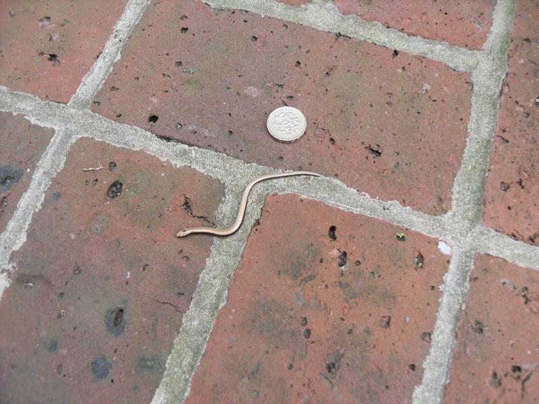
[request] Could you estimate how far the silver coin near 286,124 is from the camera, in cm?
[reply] 34.6
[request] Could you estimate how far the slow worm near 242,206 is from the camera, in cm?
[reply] 32.8
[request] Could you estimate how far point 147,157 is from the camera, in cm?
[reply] 34.1
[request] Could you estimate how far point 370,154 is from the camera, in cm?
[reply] 34.3
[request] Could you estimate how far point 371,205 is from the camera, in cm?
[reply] 33.3
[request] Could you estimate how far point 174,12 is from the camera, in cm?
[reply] 37.4
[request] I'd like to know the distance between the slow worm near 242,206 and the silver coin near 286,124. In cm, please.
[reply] 5.5
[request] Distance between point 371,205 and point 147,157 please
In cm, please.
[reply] 12.5
